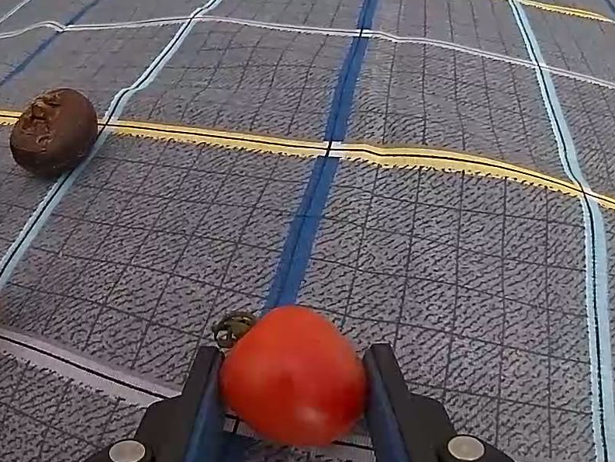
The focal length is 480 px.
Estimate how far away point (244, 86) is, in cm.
21.9
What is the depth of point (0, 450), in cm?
11.3
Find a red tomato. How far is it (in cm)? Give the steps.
Position in the image: (291, 378)
Opposite edges: (247, 331), (347, 431)
Size in the image = sqrt((347 - 247)**2 + (431 - 331)**2) = 141 px
True size ~ 3.2 cm
Distance = focal length * true size / size in the image = 480 * 3.2 / 141 = 10.9 cm
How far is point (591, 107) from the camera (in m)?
0.206
